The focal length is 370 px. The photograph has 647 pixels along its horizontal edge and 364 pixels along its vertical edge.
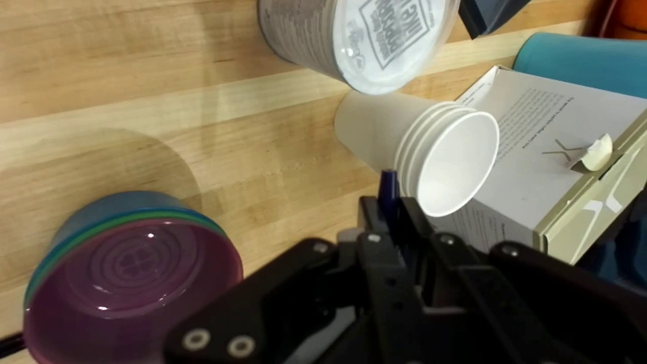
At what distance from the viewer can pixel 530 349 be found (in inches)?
2.83

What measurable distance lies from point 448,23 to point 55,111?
0.228 m

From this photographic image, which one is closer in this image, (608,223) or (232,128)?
(232,128)

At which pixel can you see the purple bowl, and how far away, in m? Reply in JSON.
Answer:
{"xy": [136, 283], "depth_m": 0.264}

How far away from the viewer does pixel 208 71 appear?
243mm

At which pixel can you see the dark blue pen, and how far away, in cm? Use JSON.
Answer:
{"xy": [388, 186], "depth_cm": 16.2}

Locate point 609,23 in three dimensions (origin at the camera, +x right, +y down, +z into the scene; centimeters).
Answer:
(36.7, -20.4, 47.6)

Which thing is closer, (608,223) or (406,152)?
(406,152)

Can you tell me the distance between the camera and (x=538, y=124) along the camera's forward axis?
13.08 inches

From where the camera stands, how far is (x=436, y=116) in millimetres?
237

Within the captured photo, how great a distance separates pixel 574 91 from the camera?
1.109 ft

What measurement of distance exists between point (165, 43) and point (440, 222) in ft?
0.985

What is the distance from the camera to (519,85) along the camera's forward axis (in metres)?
0.374

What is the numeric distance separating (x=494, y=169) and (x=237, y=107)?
0.221 meters

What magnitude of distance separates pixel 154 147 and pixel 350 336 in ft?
0.682

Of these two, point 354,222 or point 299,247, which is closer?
point 299,247

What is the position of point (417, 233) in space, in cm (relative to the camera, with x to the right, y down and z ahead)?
(3.5, 1.9, 13.7)

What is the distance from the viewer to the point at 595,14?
1.564ft

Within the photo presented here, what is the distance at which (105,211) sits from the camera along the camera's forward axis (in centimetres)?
21.6
